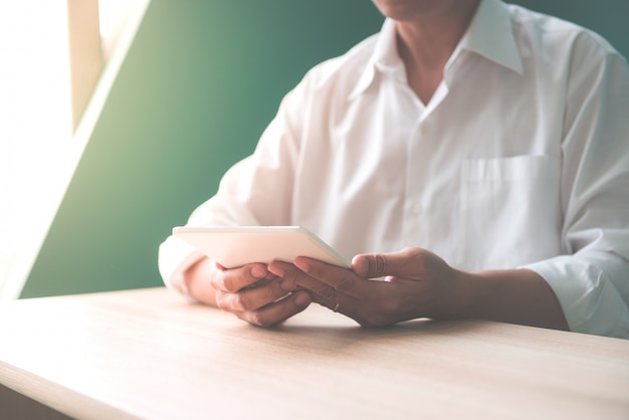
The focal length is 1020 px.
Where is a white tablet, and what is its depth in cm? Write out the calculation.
Position in the image: (257, 244)
Edge pixels: (173, 234), (346, 258)
Apparent size = √((346 − 173)² + (258 − 234)²) = 175 px
Actual size ≈ 16.7 cm
Distance from the camera = focal length × actual size ÷ apparent size = 1020 × 16.7 ÷ 175 = 97.3 cm
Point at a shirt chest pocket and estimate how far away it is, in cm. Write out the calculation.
Position in the image: (509, 211)
Edge pixels: (483, 268), (534, 156)
Apparent size = √((534 − 483)² + (268 − 156)²) = 123 px
Actual size ≈ 15.9 cm
Distance from the camera = focal length × actual size ÷ apparent size = 1020 × 15.9 ÷ 123 = 131.9 cm
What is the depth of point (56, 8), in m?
1.505
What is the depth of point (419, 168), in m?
1.349
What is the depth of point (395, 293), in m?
0.998
